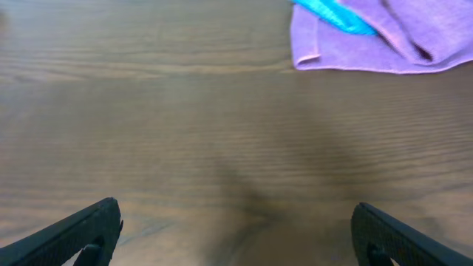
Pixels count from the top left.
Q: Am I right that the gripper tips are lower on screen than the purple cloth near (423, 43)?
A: yes
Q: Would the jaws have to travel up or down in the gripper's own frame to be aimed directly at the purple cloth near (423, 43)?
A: up
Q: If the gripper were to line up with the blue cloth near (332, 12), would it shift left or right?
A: right
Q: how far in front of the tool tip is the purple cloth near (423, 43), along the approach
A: 9.1 inches
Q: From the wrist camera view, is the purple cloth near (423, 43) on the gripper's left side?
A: no
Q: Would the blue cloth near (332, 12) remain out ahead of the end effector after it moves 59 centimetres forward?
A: no
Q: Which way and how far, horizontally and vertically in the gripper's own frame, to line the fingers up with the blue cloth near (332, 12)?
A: right 5.5 inches, up 3.4 inches
